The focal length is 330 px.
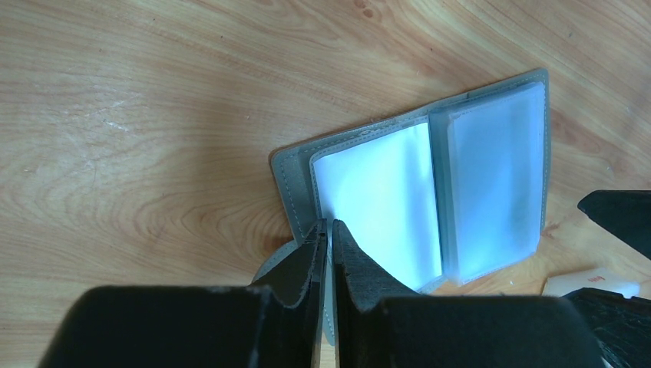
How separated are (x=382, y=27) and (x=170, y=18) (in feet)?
0.269

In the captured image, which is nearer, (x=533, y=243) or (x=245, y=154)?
(x=245, y=154)

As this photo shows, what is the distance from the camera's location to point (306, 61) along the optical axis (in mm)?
132

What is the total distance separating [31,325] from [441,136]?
17.9 cm

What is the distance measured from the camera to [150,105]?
11.6cm

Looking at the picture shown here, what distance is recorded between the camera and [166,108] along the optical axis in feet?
0.387

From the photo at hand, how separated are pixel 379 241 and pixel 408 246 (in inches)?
0.68

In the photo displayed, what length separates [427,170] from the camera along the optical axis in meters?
0.160

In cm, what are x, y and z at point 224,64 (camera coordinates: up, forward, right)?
(4.5, 12.1, -3.9)

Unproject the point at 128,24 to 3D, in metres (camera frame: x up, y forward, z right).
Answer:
(0.053, 0.107, -0.066)

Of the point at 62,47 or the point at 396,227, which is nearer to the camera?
the point at 62,47

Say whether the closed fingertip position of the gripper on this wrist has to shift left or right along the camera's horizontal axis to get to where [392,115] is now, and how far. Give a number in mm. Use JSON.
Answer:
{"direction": "right", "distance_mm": 30}

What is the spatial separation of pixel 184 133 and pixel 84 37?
1.60 inches

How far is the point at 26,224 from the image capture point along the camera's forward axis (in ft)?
0.367

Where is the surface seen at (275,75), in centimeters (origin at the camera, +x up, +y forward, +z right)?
(4.4, 12.9, -2.2)

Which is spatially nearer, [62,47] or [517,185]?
[62,47]

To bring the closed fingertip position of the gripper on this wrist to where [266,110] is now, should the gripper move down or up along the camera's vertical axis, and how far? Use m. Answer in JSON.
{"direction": "up", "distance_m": 0.048}

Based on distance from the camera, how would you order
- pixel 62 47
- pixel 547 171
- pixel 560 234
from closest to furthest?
pixel 62 47
pixel 547 171
pixel 560 234

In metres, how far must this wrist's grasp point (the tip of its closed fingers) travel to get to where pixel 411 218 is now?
0.044

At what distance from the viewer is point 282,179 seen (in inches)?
5.57

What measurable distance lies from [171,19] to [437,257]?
0.161 meters

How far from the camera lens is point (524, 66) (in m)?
0.176

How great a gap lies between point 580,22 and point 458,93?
0.089m

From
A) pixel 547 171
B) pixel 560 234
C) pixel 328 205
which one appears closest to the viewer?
pixel 328 205

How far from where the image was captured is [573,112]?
0.201 metres

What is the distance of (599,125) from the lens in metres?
0.214

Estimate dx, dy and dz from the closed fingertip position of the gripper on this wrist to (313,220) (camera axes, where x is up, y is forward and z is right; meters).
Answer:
(0.002, 0.003, -0.007)
